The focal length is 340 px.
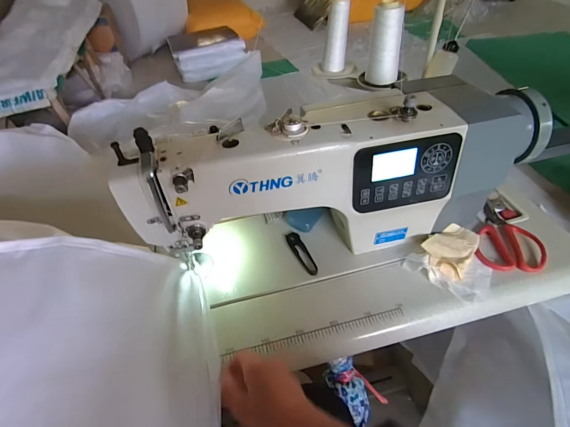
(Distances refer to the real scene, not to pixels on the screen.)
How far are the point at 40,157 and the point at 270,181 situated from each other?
1.25m

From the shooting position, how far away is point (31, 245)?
470 millimetres

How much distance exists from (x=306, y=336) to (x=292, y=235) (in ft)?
0.62

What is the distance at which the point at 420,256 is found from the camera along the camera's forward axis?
55.4 centimetres

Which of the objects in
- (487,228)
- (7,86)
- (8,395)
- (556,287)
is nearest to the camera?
(8,395)

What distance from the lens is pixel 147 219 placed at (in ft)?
1.45

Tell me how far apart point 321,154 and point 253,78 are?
5.532 ft

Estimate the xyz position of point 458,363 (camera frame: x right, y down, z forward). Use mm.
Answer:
(375, 324, 728)

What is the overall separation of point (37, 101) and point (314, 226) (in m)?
1.88

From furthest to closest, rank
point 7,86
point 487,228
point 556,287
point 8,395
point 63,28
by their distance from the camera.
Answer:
point 63,28 → point 7,86 → point 487,228 → point 556,287 → point 8,395

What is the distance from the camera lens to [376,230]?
0.55m

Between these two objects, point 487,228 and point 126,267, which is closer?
point 126,267

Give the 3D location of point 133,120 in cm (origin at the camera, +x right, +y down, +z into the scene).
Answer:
(-87.4, -53.7, 195.0)

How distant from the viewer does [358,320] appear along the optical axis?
19.41 inches

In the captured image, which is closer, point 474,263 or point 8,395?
point 8,395

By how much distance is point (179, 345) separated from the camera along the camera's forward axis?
47.4cm

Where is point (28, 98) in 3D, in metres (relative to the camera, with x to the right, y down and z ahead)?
(-1.332, -0.600, 1.750)

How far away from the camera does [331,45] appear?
0.84 m

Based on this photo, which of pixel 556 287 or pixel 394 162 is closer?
pixel 394 162

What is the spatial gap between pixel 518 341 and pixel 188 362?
0.63 meters

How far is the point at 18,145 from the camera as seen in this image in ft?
4.09

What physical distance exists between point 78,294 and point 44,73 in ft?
6.03

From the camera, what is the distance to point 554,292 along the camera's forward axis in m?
0.53
